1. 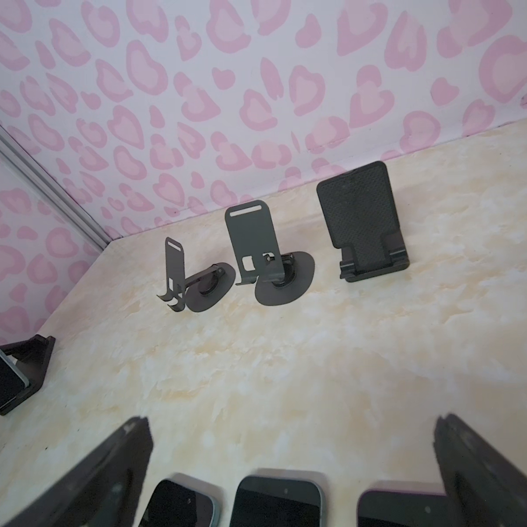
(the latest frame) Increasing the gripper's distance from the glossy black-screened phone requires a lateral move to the right.
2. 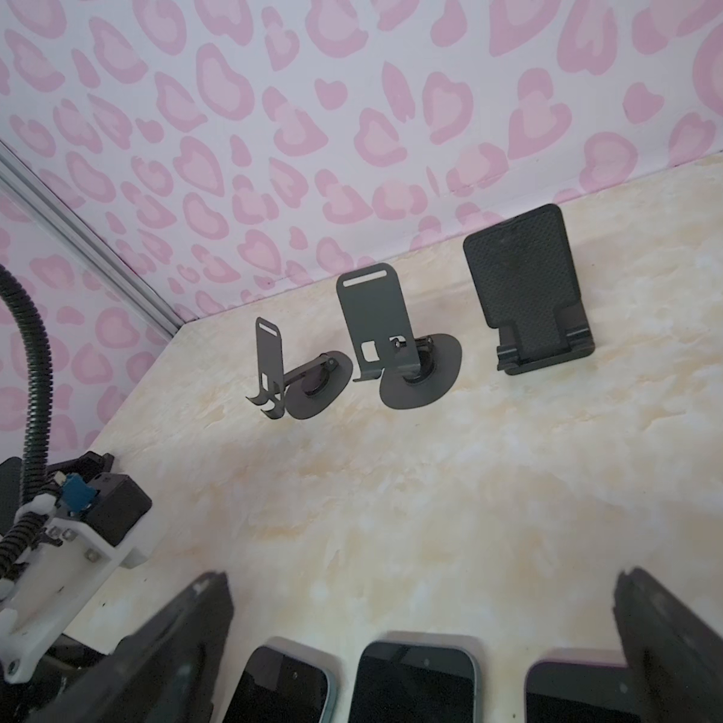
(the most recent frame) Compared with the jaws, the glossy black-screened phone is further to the right in the image.
